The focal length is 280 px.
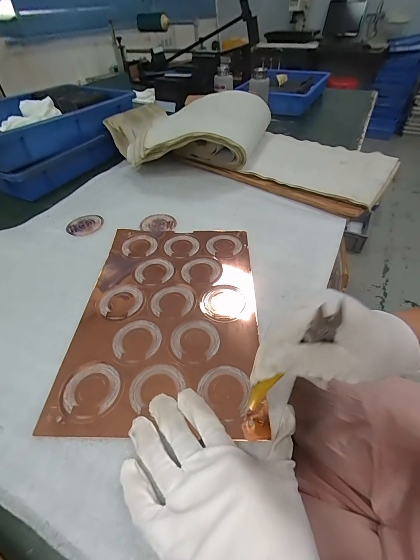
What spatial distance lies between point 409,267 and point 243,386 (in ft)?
5.015

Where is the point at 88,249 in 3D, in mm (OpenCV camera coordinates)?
(-184, -46, 424)

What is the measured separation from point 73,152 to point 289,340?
1.874 ft

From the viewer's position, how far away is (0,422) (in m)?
0.254

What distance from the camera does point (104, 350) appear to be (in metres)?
0.303

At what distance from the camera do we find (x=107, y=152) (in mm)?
608

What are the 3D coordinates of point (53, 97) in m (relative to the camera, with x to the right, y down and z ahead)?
(-0.350, -0.407, 0.624)

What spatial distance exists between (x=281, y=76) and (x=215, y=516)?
1.114 metres

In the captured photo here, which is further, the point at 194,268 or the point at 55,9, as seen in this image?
the point at 55,9

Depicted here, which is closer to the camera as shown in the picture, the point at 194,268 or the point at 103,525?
the point at 103,525

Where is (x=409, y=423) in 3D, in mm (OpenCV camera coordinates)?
(266, 191, 374)

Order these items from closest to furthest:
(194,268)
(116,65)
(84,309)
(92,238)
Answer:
(84,309) → (194,268) → (92,238) → (116,65)

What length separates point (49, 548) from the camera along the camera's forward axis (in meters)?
0.198

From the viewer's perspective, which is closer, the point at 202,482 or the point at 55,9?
the point at 202,482

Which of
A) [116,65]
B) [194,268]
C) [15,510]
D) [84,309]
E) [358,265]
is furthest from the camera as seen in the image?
[116,65]

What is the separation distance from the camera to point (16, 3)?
1.410m

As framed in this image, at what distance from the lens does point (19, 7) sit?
4.683ft

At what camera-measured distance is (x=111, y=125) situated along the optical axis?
0.596 meters

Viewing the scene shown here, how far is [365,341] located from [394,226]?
5.766ft

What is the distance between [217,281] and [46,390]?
22.3 centimetres

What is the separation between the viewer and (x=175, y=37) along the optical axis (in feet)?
6.842

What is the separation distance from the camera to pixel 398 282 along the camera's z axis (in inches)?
53.40

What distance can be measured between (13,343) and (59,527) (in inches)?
7.47
